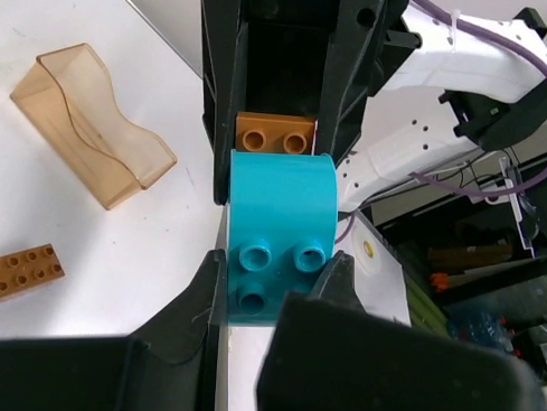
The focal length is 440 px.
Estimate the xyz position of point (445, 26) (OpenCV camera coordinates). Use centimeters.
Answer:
(14.3, -14.8, 36.8)

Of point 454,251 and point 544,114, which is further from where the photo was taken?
point 454,251

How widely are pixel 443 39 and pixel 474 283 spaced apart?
4.359 metres

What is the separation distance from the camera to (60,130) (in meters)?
0.474

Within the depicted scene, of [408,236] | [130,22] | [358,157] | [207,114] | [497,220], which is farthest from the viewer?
[408,236]

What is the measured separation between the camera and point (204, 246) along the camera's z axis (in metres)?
0.586

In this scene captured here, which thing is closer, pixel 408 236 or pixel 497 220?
pixel 497 220

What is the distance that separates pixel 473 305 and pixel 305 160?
15.104 feet

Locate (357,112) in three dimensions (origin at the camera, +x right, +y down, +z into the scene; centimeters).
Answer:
(4.2, -4.6, 22.1)

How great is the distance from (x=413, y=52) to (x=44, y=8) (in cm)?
45.5

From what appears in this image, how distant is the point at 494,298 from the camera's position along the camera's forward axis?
4157 millimetres

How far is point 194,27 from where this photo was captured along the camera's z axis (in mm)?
777

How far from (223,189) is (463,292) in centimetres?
454.8

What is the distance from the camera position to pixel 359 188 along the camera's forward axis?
23.12 inches

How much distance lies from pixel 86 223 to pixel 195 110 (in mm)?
322

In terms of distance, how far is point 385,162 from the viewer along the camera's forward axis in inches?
22.12

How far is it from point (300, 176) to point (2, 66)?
0.451 m

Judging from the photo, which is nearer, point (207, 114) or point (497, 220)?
point (207, 114)

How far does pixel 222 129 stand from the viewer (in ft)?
0.571

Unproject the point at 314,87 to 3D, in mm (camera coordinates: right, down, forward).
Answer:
(21, -60, 226)

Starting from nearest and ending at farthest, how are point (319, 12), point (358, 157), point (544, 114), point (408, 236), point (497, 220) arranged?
point (319, 12) < point (544, 114) < point (358, 157) < point (497, 220) < point (408, 236)

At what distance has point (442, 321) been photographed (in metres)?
4.100

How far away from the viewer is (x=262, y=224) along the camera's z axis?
0.421 ft
